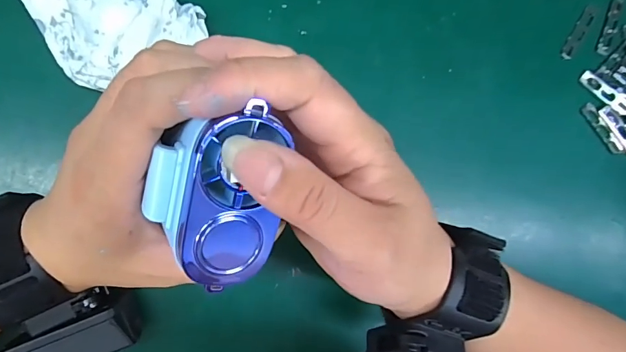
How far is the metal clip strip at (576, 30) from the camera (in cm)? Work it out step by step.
Edges: (593, 6), (563, 59)
Physical size ≈ 4.4 cm
Size in the image = sqrt((593 - 563)^2 + (59 - 6)^2) = 61 px
Focal length ≈ 390 px
Distance = focal length * physical size / size in the image = 390 * 4.4 / 61 = 28.1 cm
